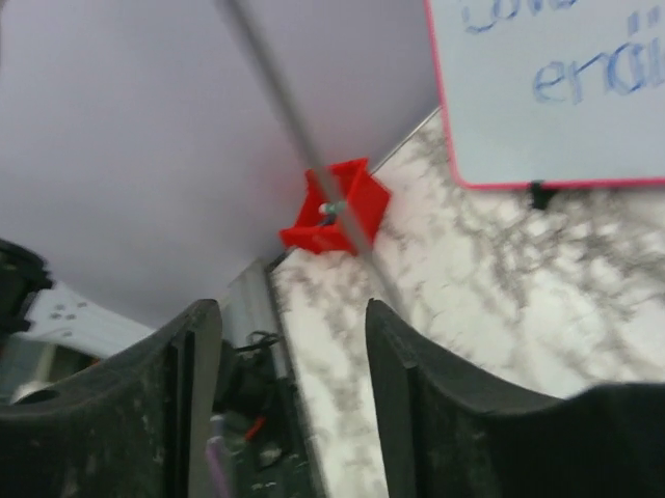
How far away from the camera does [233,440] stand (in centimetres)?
65.3

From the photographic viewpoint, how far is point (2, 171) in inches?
25.15

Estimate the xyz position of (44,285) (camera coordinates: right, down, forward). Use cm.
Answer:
(-29.7, 3.8, 44.5)

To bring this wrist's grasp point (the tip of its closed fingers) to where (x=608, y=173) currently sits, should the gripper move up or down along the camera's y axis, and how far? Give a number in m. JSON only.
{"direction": "up", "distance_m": 0.090}

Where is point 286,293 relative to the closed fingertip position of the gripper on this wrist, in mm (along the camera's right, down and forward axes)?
(-65, 54, 606)

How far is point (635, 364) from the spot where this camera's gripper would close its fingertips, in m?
0.35

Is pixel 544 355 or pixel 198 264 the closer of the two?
pixel 544 355

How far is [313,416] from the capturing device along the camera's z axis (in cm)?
57.7

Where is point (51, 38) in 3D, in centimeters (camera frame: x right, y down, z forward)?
(-36.6, -27.4, 56.3)

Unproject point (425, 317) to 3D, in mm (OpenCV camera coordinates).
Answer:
(108, 81, 535)

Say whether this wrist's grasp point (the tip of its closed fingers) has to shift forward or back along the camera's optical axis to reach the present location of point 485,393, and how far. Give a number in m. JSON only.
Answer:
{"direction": "back", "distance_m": 0.077}

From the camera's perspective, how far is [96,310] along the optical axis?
1.541ft

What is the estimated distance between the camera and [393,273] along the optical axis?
23.89 inches

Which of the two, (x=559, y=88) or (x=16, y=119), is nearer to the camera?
(x=559, y=88)

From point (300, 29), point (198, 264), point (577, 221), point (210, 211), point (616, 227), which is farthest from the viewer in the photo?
point (198, 264)

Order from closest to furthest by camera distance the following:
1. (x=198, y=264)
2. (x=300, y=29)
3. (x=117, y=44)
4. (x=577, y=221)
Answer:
(x=577, y=221)
(x=117, y=44)
(x=300, y=29)
(x=198, y=264)

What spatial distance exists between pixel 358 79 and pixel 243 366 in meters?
0.47

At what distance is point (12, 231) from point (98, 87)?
0.29m

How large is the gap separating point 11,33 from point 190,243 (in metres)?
0.40

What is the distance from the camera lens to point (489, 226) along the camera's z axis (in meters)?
0.54

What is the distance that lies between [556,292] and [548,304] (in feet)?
0.05

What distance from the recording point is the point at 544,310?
0.44 meters

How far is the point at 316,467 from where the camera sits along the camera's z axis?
0.54m

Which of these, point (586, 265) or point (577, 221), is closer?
point (586, 265)

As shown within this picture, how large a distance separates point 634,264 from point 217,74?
56.1cm

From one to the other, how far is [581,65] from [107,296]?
2.616 ft

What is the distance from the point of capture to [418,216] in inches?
24.78
